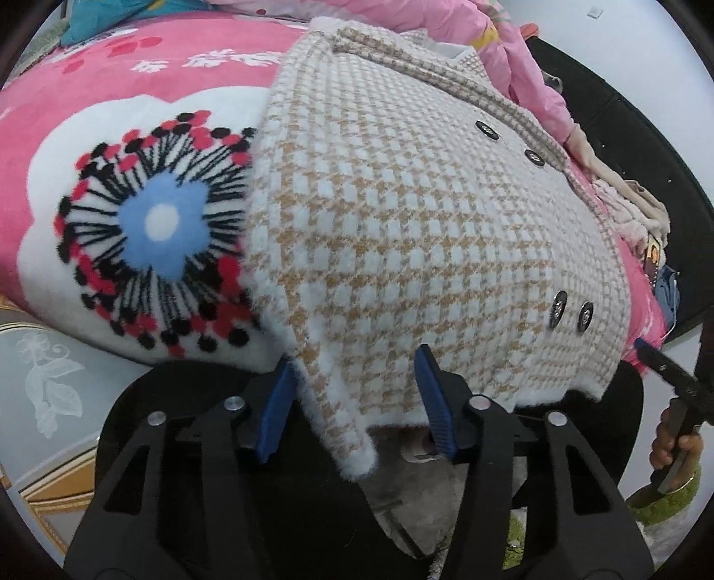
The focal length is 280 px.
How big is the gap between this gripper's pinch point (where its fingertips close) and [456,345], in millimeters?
50

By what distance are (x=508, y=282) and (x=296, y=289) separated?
113 mm

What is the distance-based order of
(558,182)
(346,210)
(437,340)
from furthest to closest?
(558,182) → (437,340) → (346,210)

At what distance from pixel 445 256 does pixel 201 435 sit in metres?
0.12

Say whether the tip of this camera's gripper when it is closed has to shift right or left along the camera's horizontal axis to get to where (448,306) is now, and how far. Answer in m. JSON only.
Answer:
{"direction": "right", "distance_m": 0.043}

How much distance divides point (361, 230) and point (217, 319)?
7.2 cm

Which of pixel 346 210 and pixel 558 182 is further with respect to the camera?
pixel 558 182

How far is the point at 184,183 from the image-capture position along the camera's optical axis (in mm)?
93

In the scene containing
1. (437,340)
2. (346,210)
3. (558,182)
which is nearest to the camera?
(346,210)

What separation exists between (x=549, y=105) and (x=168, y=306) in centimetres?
78.4

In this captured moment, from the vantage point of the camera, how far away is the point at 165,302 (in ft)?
0.32

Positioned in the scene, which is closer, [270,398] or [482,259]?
[270,398]

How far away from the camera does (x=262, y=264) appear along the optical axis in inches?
3.59

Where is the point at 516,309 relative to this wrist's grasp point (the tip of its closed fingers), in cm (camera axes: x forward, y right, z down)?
(0.9, 9.1, -2.0)

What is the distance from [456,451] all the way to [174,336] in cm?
12.3

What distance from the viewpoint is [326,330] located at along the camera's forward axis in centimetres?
10.5

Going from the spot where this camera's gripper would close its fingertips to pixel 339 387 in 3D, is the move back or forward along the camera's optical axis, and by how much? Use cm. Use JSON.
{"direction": "back", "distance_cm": 2.3}

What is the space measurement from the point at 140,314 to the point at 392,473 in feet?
2.07

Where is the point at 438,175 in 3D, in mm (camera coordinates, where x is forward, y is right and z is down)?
(136, 43, -58)

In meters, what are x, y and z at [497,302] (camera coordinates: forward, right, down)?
(0.134, 0.075, 0.010)

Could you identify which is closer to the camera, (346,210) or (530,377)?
(346,210)

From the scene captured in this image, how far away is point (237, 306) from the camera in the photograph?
10.6 centimetres

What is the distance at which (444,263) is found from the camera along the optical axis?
4.84 inches

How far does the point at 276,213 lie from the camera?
93 millimetres

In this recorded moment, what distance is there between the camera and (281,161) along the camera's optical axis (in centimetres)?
9.8

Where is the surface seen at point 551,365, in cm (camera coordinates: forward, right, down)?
(17.0, 15.2, 6.4)

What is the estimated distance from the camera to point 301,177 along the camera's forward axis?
9.9 centimetres
